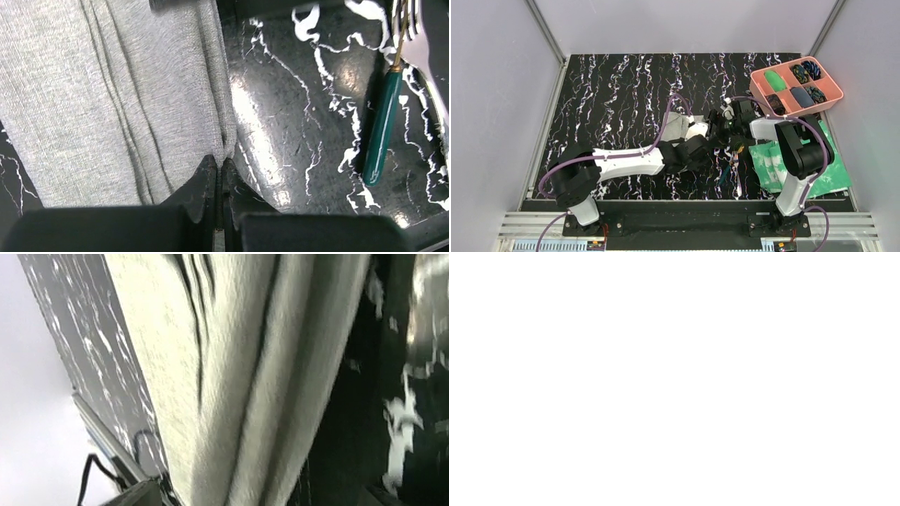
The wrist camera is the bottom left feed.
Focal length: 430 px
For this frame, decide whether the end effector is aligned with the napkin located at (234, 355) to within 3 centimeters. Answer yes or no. no
